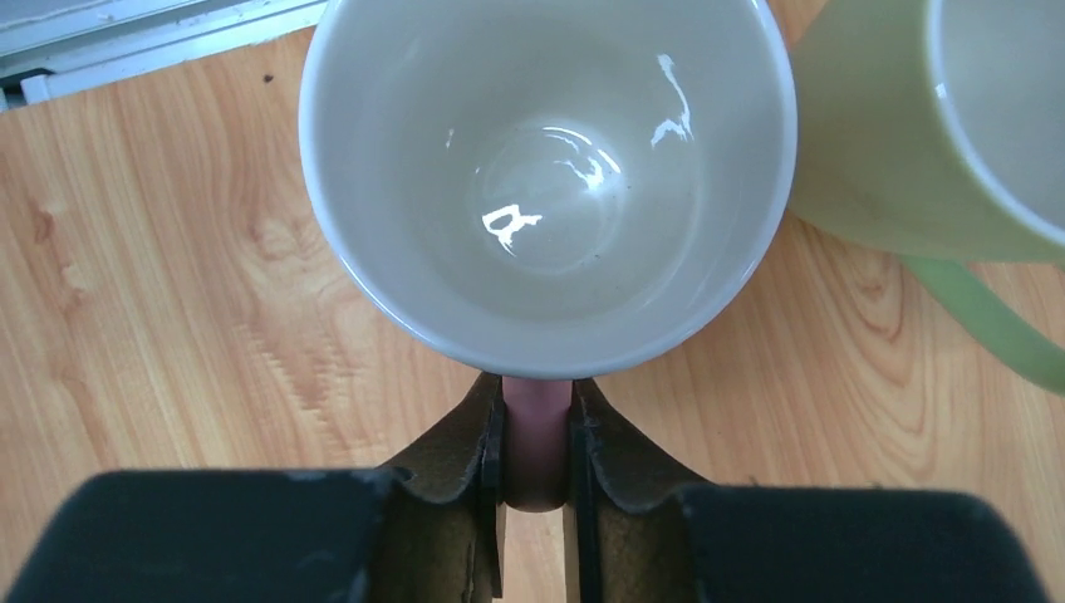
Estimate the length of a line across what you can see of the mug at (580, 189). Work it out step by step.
Real size ≈ 7.9 cm
Edge pixels: (308, 189), (789, 189)
Apparent size = 789 − 308 = 481 px
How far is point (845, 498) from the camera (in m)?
0.034
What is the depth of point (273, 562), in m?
0.031
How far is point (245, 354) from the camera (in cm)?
19.6
